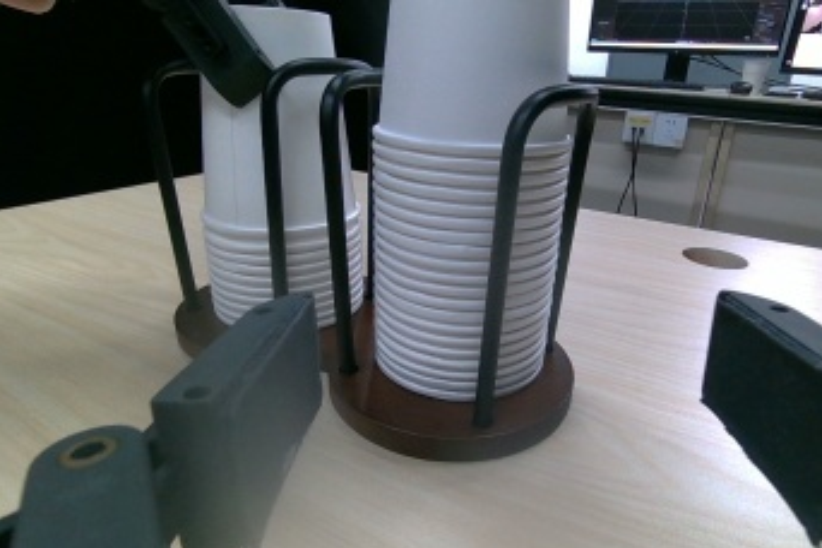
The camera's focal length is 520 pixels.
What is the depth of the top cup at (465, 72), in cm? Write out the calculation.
Real size ≈ 6.1 cm
Edges: (385, 72), (566, 72)
Size in the image = 566 - 385 = 181 px
Distance from the camera = focal length × real size / size in the image = 520 × 6.1 / 181 = 17.5 cm
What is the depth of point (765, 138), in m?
1.43
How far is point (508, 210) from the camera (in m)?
0.16
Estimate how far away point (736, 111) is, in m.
1.30
